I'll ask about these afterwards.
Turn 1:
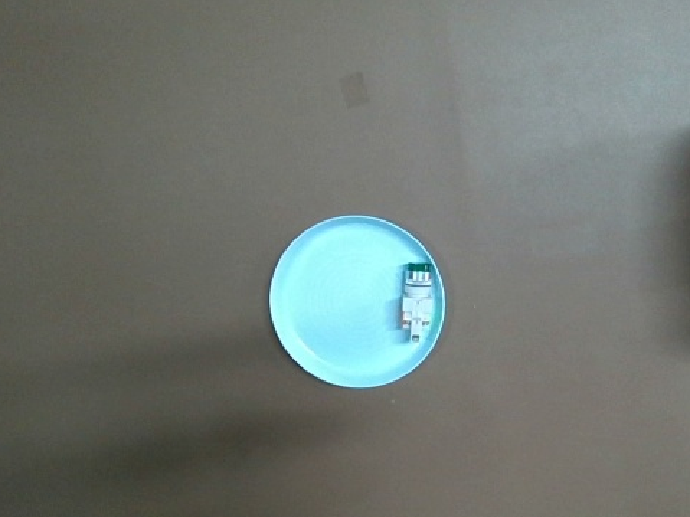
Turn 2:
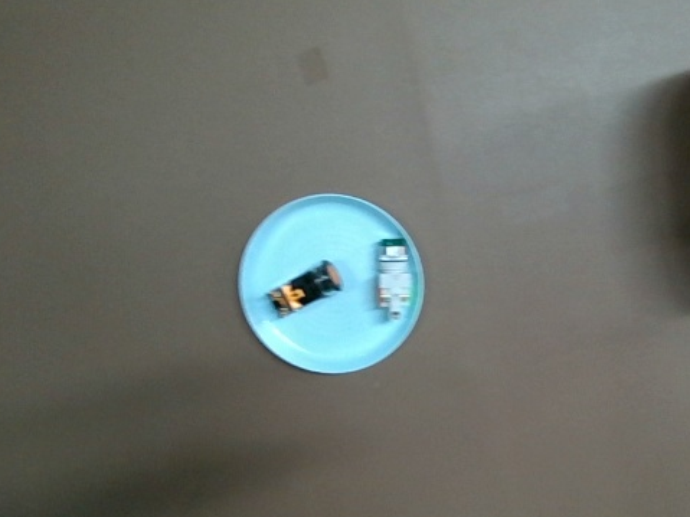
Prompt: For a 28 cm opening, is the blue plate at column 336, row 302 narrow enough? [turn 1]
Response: Yep

